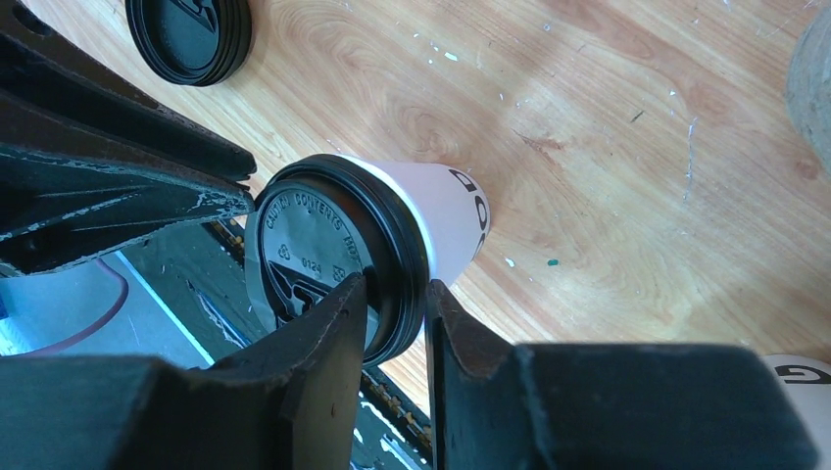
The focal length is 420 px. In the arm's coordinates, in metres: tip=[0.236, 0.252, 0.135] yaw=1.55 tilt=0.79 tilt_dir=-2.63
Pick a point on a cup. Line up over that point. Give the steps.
Cup: pixel (388, 220)
Where the gripper would land: (394, 283)
Offset right in the picture ~ -0.002 m
Offset up in the picture ~ 0.022 m
Picture right, in the arm's axes = (cos(yaw), sin(yaw)) = (cos(1.55), sin(1.55)) = (0.021, 1.000)
Picture up, in the arm's axes = (-sin(yaw), cos(yaw)) = (-1.000, 0.021)
Move = offset right * picture right + offset up * picture up = -0.002 * (0.021, 1.000) + 0.022 * (-1.000, 0.021) = (-0.022, -0.002) m
New position = tip + move = (0.236, 0.252) + (-0.022, -0.002) = (0.214, 0.250) m
Length of the move = sqrt((-0.022)**2 + (-0.002)**2) = 0.022 m
Already lined up (within 0.02 m)? 0.022 >= 0.02, so no
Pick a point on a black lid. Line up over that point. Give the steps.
Black lid: pixel (191, 33)
Where the gripper would land: (394, 283)
Offset right in the picture ~ -0.224 m
Offset up in the picture ~ 0.127 m
Picture right, in the arm's axes = (cos(yaw), sin(yaw)) = (cos(1.55), sin(1.55)) = (0.021, 1.000)
Picture up, in the arm's axes = (-sin(yaw), cos(yaw)) = (-1.000, 0.021)
Move = offset right * picture right + offset up * picture up = -0.224 * (0.021, 1.000) + 0.127 * (-1.000, 0.021) = (-0.132, -0.221) m
New position = tip + move = (0.236, 0.252) + (-0.132, -0.221) = (0.104, 0.031) m
Length of the move = sqrt((-0.132)**2 + (-0.221)**2) = 0.257 m
Already lined up (within 0.02 m)? 0.257 >= 0.02, so no
